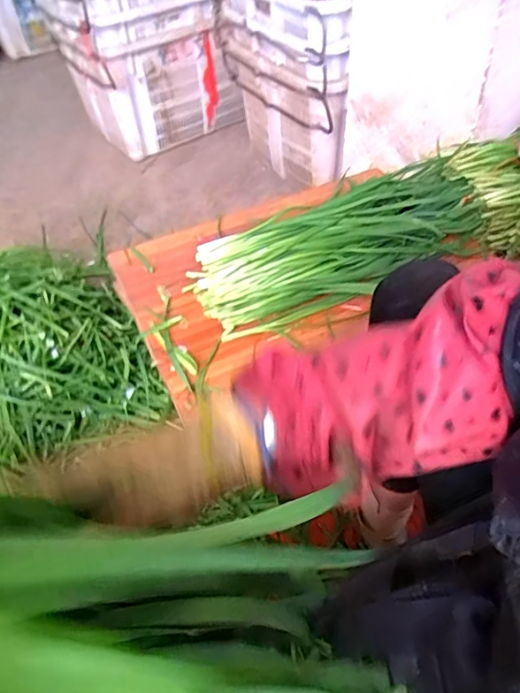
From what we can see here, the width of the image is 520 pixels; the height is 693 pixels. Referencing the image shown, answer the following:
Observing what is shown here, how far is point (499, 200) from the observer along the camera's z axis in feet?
2.399

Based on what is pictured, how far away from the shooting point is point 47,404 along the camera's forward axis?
2.674ft

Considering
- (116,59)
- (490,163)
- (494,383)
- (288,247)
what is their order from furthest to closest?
(116,59), (490,163), (288,247), (494,383)

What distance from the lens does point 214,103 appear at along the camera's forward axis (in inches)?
56.70

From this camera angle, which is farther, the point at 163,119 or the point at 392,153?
the point at 163,119

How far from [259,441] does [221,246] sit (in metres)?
0.507

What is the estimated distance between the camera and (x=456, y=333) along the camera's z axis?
286mm

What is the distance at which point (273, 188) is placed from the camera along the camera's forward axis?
4.640 ft

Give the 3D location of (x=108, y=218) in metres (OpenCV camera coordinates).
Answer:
(-0.409, -0.345, 1.329)

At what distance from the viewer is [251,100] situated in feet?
4.202

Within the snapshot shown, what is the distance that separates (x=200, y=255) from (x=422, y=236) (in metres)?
0.332

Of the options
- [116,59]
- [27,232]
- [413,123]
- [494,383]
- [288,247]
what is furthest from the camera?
[27,232]

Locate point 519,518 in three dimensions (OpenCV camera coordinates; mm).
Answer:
(117, 78, 223)

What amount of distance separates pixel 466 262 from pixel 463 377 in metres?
0.517

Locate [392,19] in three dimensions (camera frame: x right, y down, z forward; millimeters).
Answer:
(252, -623, 939)

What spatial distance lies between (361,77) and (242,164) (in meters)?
0.504

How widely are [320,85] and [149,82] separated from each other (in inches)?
20.91

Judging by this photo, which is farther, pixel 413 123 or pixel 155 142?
pixel 155 142

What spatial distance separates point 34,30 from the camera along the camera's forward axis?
1.760m

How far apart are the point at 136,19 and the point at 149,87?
0.169 metres

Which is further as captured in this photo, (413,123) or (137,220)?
(137,220)

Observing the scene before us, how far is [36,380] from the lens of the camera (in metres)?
0.819

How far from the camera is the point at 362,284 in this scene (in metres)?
0.704
